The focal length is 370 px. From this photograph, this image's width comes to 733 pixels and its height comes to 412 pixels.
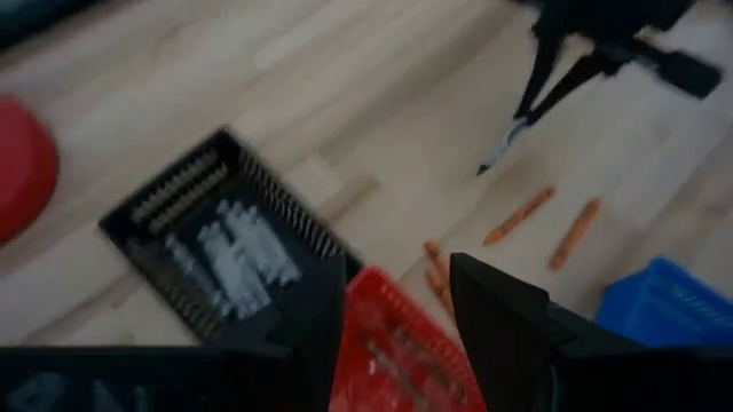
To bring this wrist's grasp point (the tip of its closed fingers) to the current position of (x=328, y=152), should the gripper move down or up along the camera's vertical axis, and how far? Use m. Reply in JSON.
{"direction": "up", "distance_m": 0.071}

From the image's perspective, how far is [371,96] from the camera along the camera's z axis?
14.29 inches

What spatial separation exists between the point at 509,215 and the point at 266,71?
0.27 metres

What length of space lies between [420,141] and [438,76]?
0.08 m

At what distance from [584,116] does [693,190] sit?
136 mm

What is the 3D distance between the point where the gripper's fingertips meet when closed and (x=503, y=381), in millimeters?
42

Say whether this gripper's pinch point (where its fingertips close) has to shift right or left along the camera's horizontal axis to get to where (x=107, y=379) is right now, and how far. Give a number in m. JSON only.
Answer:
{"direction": "left", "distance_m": 0.034}

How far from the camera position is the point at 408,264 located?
32.1 centimetres

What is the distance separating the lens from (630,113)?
40.0 cm

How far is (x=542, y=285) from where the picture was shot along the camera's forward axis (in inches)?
13.10

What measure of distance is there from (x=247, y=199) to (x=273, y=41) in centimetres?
16.7

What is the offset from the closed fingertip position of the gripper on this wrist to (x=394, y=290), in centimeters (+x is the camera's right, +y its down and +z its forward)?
(0.7, 3.7, 14.6)

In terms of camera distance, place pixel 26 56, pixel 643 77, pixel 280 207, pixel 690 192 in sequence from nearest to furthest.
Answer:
pixel 280 207, pixel 26 56, pixel 690 192, pixel 643 77

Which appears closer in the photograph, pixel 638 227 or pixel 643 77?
pixel 638 227

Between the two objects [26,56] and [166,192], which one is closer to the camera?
[166,192]

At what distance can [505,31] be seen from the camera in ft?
1.34

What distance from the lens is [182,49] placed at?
350 millimetres

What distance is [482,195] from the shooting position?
349 millimetres

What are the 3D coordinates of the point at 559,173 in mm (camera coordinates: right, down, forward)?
(189, -36, 367)

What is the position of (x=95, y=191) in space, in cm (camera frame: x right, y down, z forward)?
(-22.6, -1.5, 30.3)

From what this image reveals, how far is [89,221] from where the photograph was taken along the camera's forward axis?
29.5 cm

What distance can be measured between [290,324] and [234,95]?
0.33 metres

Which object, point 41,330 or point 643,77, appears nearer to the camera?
point 41,330

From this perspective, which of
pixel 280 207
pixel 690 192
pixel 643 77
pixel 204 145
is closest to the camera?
pixel 204 145

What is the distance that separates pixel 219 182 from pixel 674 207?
1.443 feet

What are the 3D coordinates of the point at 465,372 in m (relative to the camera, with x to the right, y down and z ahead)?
(0.070, 0.118, 0.267)

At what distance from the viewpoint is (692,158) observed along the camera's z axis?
39.4cm
